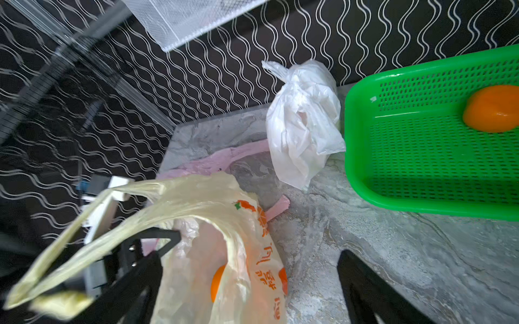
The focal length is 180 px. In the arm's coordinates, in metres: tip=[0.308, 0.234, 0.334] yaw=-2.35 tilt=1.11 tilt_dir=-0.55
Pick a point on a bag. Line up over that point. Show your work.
Bag: at (303, 114)
Where the gripper would land: (326, 283)
Offset right in the picture ≈ 0.029 m, ignoring height (the point only appears left of the landing spot because of the viewpoint)
Offset up in the picture ≈ 0.258 m
Picture right, in the arm's axes = (cos(yaw), sin(yaw)) = (cos(-2.35), sin(-2.35)) = (-0.703, -0.711)
Picture up, in the arm's axes = (-sin(yaw), cos(yaw)) = (0.711, -0.703)
Move = offset right * picture right + offset up * picture up = 0.029 * (-0.703, -0.711) + 0.258 * (0.711, -0.703) = (0.163, -0.202) m
New position = tip + move = (0.308, 0.234) + (0.163, -0.202) = (0.471, 0.032) m
Distance to move = sqrt(0.163^2 + (-0.202)^2) = 0.260 m
Lined up before moving (within 0.02 m)? 0.260 >= 0.02, so no
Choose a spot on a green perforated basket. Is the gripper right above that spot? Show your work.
Green perforated basket: at (424, 164)
Where the gripper would land: (326, 283)
Offset right in the picture ≈ 0.224 m
Offset up in the picture ≈ 0.183 m
Picture right, in the arm's axes = (cos(yaw), sin(yaw)) = (cos(-2.35), sin(-2.35)) = (-0.703, -0.711)
Picture up, in the arm's axes = (-sin(yaw), cos(yaw)) = (0.711, -0.703)
Move = offset right * picture right + offset up * picture up = 0.224 * (-0.703, -0.711) + 0.183 * (0.711, -0.703) = (-0.027, -0.288) m
New position = tip + move = (0.308, 0.234) + (-0.027, -0.288) = (0.281, -0.054) m
Distance to move = sqrt((-0.027)^2 + (-0.288)^2) = 0.289 m
Lined up (within 0.02 m)? 0.289 >= 0.02, so no
